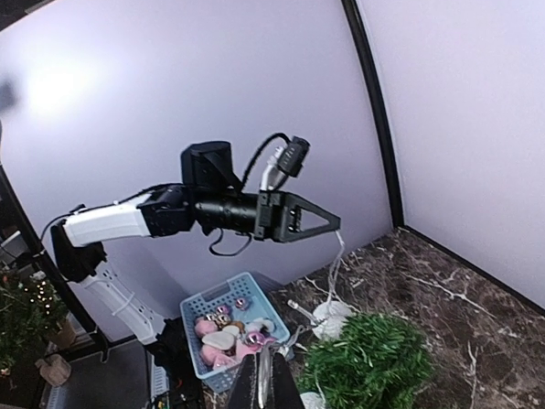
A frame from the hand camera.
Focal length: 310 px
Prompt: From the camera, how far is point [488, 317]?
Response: 0.531 meters

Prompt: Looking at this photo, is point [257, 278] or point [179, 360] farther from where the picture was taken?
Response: point [257, 278]

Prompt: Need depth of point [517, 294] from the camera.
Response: 0.551 meters

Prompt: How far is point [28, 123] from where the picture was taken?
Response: 0.570 meters

